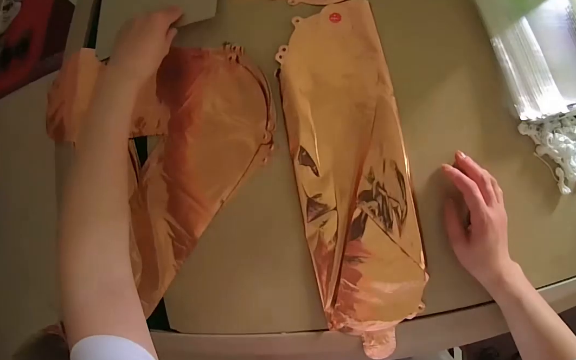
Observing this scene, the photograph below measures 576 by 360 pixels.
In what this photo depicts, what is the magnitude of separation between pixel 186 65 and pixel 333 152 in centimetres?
22.6

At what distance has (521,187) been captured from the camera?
1.180 feet

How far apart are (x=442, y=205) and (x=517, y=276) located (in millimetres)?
129

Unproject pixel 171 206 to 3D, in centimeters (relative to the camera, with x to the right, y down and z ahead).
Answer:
(-15.0, 3.3, 40.6)

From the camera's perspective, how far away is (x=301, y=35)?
1.273 feet

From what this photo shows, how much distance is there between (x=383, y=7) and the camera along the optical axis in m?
0.380

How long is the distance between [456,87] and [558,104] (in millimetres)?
151

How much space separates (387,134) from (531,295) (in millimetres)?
263

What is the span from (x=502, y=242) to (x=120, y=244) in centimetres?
40.3

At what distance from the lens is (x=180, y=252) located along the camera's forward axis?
1.320 ft

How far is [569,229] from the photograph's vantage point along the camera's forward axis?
33.9 centimetres

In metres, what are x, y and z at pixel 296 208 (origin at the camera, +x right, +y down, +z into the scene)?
(0.009, 0.033, 0.382)

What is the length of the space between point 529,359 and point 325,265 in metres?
0.295

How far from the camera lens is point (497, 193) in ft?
1.064

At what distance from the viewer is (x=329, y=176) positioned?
1.236ft

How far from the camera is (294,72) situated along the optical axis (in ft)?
1.265

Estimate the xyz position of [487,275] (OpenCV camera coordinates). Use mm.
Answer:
(219, 109, 314)

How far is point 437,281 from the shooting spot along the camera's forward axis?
0.355 meters
